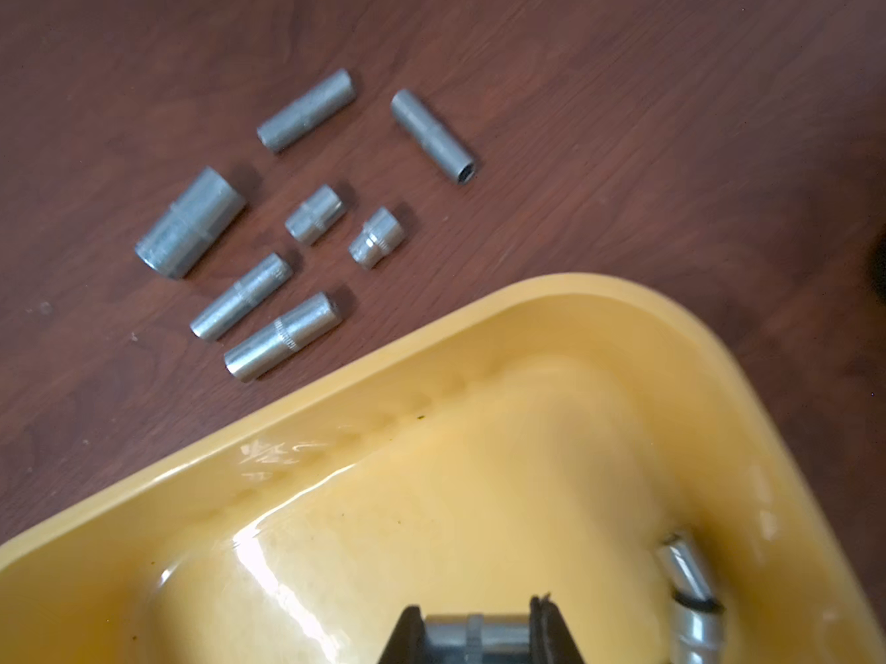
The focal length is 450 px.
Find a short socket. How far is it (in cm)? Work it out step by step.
Position in the image: (203, 211)
Edges: (153, 268), (227, 183)
Size in pixels = √((227 - 153)² + (268 - 183)²) = 113 px
Physical size ≈ 4.4 cm
Distance = focal length · physical size / size in pixels = 450 · 4.4 / 113 = 17.5 cm
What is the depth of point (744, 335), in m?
0.182
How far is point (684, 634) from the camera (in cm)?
16.0
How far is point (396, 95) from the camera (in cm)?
19.4
